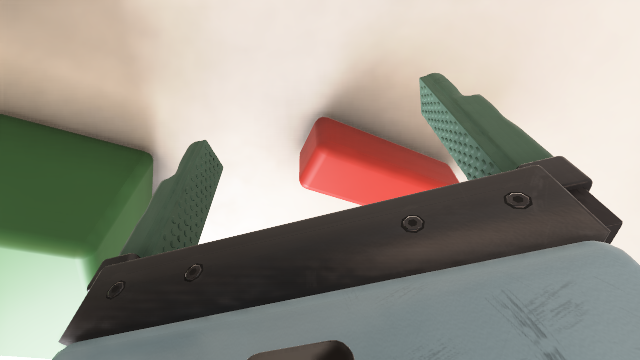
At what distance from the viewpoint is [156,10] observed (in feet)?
0.56

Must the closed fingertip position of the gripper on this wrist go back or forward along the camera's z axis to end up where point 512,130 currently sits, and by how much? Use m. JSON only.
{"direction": "back", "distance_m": 0.060}

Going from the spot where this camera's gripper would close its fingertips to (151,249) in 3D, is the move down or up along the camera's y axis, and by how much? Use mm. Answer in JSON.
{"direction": "down", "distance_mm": 52}

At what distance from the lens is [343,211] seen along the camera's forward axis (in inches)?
2.66

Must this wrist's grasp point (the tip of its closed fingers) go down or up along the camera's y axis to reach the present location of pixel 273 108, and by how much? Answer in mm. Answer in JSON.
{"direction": "up", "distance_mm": 25}

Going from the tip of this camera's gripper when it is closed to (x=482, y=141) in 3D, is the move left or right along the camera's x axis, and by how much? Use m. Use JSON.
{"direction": "right", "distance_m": 0.056}

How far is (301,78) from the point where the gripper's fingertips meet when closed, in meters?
0.07

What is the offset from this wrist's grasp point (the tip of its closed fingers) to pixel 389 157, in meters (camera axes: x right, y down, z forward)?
(0.055, 0.012, 0.060)

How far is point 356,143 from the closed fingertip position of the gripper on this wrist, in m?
0.06

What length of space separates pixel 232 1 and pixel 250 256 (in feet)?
0.54

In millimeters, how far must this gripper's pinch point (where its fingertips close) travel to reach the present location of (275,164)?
107

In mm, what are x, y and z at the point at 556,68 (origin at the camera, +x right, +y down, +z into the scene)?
(167, -79, 203)

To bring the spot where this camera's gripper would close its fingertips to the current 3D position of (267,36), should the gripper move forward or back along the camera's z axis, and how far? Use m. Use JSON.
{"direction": "forward", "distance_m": 0.031}

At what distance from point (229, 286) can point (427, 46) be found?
19.2 cm

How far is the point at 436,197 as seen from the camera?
6.3cm

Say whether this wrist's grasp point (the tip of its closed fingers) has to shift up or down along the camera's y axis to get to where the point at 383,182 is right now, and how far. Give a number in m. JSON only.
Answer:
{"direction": "down", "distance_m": 0.030}

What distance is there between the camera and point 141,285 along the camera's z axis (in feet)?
0.22

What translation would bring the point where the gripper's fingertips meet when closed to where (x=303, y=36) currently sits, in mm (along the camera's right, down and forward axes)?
(-7, -63, 32)

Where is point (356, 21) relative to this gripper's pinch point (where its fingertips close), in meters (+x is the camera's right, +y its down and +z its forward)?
(0.026, -0.070, 0.028)

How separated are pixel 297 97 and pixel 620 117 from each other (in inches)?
10.28
